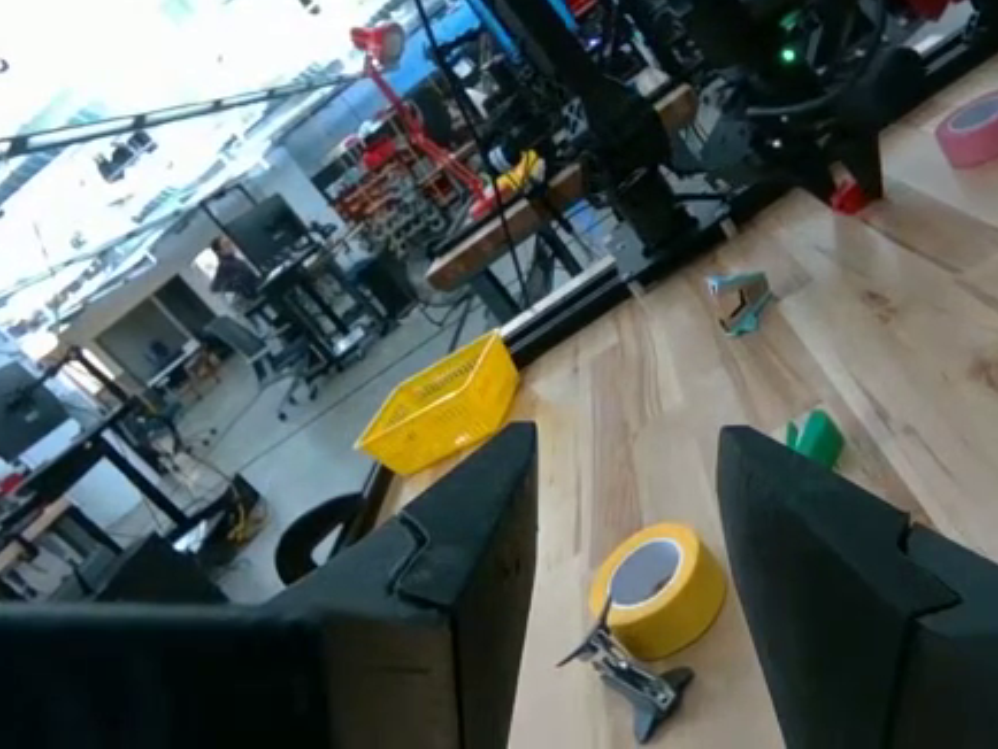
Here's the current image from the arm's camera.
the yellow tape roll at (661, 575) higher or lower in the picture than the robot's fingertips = lower
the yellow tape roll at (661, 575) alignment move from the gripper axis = right: 0.031 meters / down: 0.166 meters
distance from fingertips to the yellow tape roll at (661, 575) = 0.258 meters
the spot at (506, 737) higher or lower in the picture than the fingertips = lower
